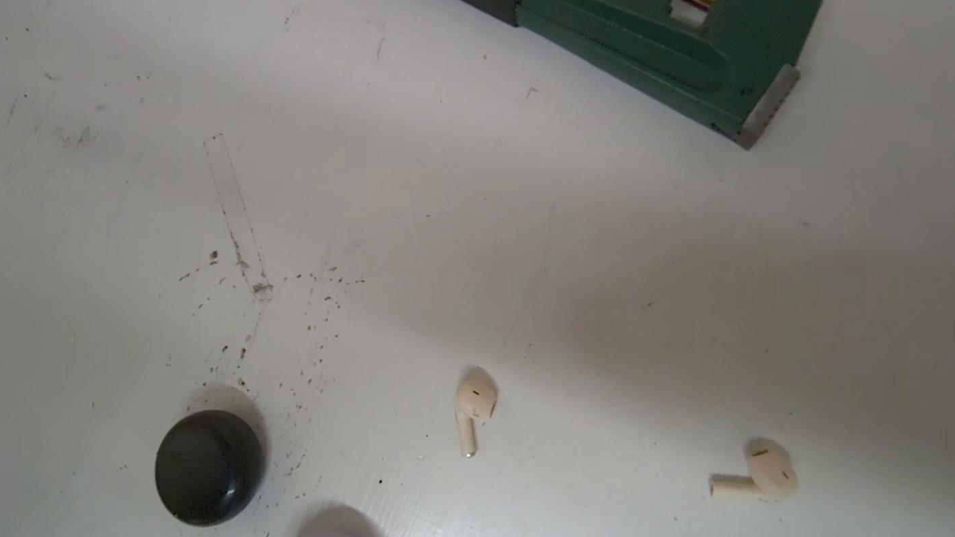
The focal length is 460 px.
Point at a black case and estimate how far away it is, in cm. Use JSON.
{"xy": [208, 470], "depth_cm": 20.6}
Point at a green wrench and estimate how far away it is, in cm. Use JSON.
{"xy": [656, 36], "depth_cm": 18.4}
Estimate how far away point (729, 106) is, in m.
0.180
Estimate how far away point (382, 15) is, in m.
0.231
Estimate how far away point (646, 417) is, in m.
0.193
